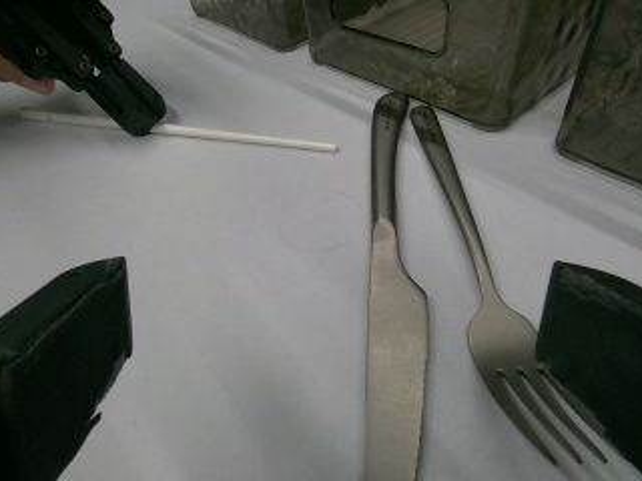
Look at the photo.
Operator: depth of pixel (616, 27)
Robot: Around 164 mm.
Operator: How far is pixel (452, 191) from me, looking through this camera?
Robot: Around 197 mm.
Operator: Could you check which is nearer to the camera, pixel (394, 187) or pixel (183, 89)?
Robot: Pixel (394, 187).
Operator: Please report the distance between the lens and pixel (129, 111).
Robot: Around 253 mm.
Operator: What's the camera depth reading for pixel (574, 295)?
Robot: Around 77 mm.
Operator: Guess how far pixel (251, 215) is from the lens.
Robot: Around 207 mm.
